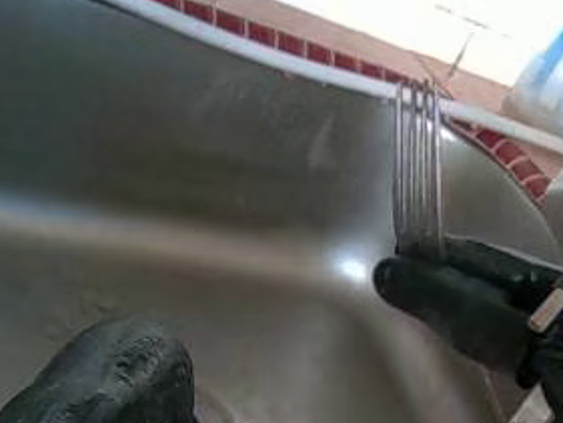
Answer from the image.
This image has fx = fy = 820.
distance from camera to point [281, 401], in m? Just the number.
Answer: 0.469
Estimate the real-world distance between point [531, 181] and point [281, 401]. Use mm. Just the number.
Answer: 207
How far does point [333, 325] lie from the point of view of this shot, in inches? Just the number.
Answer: 21.4
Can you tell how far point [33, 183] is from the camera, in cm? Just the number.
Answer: 48.5
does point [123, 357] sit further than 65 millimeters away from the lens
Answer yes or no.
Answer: yes
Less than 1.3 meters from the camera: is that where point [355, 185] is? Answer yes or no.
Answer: yes
